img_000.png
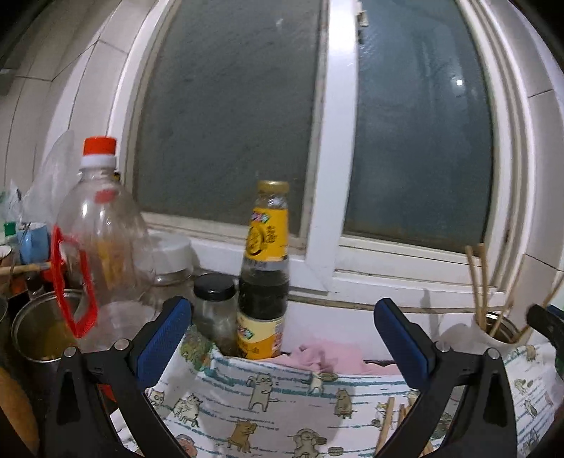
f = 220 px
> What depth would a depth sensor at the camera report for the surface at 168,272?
About 22.0 cm from the camera.
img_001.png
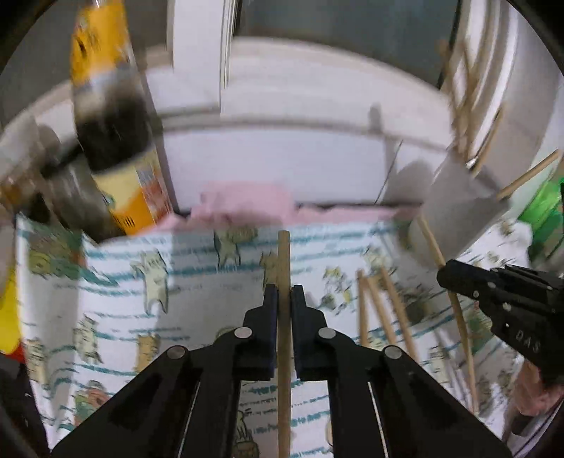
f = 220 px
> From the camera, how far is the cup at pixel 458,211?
About 13.9 cm from the camera.
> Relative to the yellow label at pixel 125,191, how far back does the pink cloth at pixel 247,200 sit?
I'd say 8.3 cm.
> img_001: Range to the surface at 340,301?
Roughly 17.7 cm from the viewpoint.
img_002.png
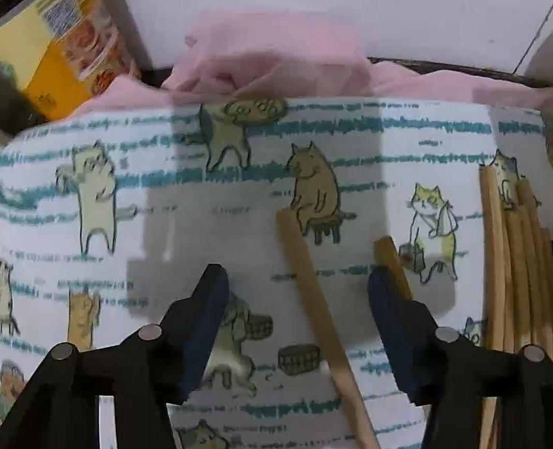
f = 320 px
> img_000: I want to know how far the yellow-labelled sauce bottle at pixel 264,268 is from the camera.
21.5 cm.
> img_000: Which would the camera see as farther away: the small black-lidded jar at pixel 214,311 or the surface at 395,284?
Farther: the surface at 395,284
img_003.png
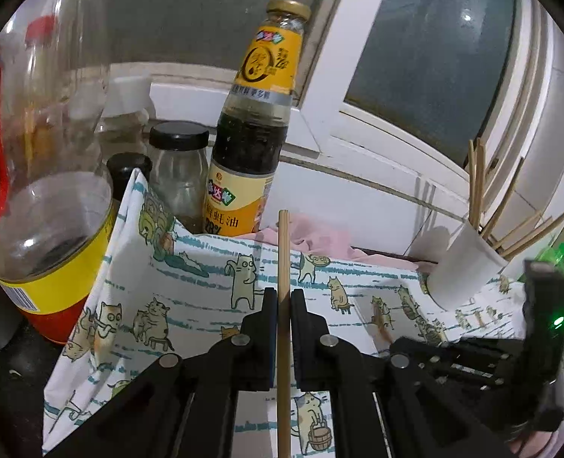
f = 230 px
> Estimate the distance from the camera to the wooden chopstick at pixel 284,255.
The depth is 14.0 cm.
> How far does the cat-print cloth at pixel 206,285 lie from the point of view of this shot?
Maybe 18.2 cm.
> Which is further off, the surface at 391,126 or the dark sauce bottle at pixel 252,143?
The surface at 391,126 is more distant.
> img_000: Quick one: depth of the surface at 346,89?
About 22.3 cm.
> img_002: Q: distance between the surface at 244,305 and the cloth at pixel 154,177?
roughly 6.9 cm
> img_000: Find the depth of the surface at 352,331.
The surface at 352,331 sits about 27.3 cm away.
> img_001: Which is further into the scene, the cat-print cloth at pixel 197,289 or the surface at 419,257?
The surface at 419,257 is the farther one.
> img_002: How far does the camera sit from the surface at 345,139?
I'd say 13.7 cm.
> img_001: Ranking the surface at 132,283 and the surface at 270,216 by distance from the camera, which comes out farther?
It's the surface at 270,216.
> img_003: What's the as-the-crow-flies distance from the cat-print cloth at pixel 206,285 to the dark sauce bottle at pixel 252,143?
approx 12.0 cm
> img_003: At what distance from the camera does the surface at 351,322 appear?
The surface at 351,322 sits about 21.0 cm away.
